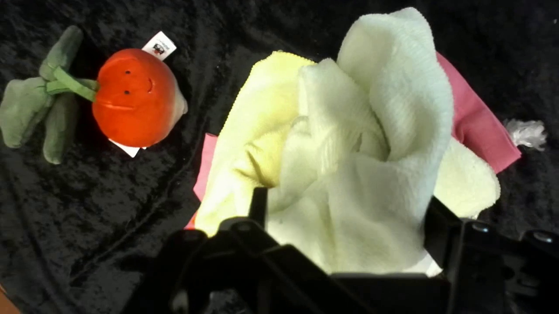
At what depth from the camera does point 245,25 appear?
28.3 centimetres

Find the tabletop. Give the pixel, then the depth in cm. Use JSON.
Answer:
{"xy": [109, 205], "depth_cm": 37.6}

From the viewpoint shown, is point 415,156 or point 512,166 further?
point 512,166

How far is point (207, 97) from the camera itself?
310 mm

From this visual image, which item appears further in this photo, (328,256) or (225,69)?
(225,69)

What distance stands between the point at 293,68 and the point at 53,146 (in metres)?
0.233

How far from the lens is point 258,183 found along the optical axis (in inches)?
8.46

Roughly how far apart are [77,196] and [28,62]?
0.509 feet

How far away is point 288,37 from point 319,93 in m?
0.130

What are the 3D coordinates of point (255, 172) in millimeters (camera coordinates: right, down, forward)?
(-18, 10, 221)

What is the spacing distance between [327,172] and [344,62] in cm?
6.2

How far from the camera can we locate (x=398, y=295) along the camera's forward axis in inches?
3.46

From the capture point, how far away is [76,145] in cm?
35.9

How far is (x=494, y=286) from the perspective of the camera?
3.25 inches

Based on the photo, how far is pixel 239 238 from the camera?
11.2cm

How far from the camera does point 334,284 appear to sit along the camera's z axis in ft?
0.266

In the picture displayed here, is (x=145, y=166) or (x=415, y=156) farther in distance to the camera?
(x=145, y=166)

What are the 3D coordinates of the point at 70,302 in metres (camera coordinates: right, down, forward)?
(-0.286, 0.194, 0.435)
